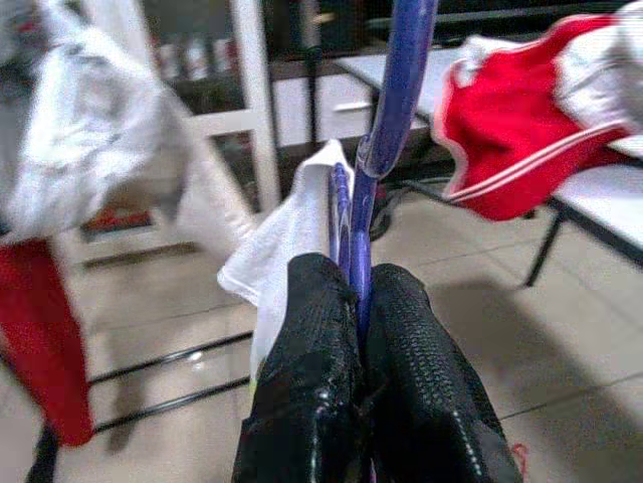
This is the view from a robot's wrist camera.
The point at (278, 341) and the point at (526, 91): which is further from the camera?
The point at (526, 91).
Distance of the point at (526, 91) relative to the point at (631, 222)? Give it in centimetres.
19.8 cm.
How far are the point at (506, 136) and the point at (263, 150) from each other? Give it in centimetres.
95.1 cm.
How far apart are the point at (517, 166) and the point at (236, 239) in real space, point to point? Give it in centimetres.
44.0 cm.
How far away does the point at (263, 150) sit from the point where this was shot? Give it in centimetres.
121.8 cm.
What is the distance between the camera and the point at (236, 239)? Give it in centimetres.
64.5 cm.
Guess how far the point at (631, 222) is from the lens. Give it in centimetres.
28.8 cm.
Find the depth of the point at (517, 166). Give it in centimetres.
31.9 cm.
